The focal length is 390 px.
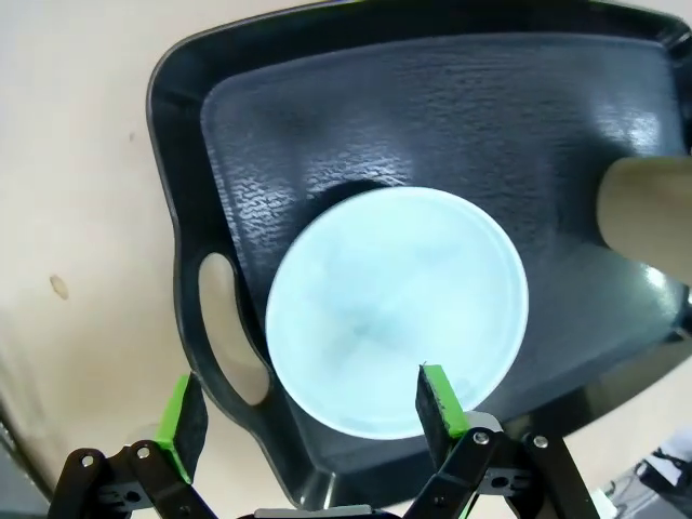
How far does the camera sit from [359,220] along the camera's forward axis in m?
0.149

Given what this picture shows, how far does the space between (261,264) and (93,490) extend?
5.50 inches

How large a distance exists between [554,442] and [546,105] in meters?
0.193

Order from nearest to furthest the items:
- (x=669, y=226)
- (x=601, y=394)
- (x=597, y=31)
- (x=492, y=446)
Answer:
(x=492, y=446), (x=669, y=226), (x=597, y=31), (x=601, y=394)

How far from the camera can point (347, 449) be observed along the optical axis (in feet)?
0.778

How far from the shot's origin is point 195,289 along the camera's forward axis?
0.174 metres

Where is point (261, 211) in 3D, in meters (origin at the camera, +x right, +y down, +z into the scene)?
(-0.039, -0.029, 0.195)

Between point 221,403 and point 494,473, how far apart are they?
0.135m

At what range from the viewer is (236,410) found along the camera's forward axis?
187 mm

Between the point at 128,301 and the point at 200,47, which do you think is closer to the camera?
the point at 200,47

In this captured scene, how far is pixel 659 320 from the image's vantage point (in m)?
0.253

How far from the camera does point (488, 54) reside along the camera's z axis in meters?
0.188

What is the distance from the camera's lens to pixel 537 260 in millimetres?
221

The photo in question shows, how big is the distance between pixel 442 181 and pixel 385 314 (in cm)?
8.4

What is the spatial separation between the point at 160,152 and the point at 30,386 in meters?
0.193

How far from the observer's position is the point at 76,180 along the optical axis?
17.9 centimetres

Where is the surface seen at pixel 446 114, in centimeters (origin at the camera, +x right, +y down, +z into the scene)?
(5.8, -8.2, 19.4)

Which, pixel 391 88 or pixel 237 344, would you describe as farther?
pixel 237 344

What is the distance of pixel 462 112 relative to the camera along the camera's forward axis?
194 millimetres

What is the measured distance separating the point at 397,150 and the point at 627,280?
20.2 centimetres

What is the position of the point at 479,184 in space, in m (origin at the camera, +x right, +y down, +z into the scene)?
(0.078, -0.046, 0.205)

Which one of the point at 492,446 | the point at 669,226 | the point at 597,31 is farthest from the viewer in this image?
the point at 597,31
